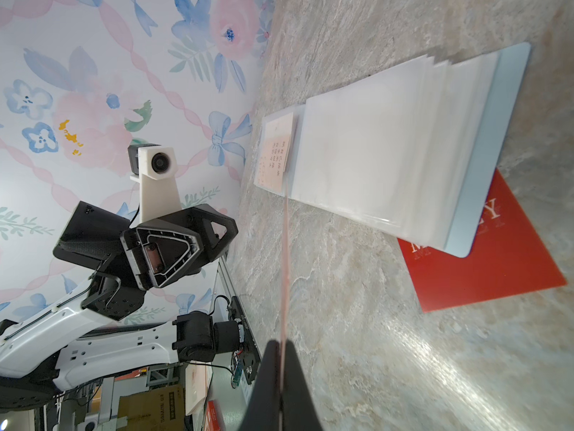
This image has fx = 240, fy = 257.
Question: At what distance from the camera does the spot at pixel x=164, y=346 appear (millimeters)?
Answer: Approx. 473 mm.

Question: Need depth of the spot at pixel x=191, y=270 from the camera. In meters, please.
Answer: Approx. 0.276 m.

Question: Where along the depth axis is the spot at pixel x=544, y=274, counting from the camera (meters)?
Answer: Approx. 0.151 m.

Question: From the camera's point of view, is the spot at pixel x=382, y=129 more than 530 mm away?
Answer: Nope.

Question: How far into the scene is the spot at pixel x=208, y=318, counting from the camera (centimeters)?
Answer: Approx. 55.1 cm.

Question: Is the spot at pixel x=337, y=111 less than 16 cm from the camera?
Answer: Nope.

